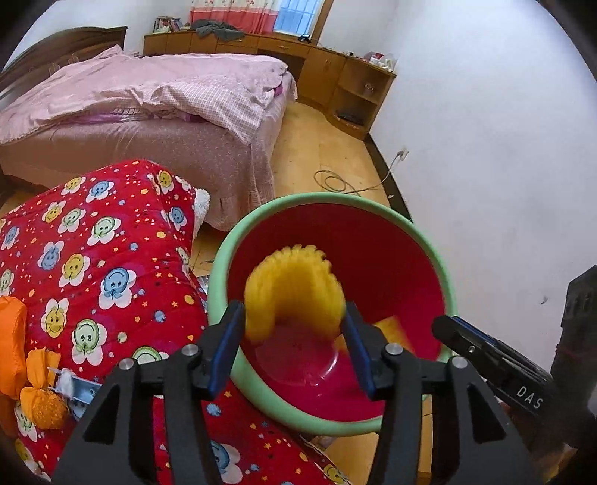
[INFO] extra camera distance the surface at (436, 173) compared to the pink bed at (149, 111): 49.8cm
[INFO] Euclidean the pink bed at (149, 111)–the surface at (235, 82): 29.3cm
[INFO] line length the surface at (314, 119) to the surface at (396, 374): 251.4cm
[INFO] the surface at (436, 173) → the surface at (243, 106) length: 100.5cm
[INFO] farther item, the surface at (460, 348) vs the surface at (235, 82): the surface at (235, 82)
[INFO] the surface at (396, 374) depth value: 6.4cm
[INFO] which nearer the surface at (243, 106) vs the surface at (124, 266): the surface at (124, 266)
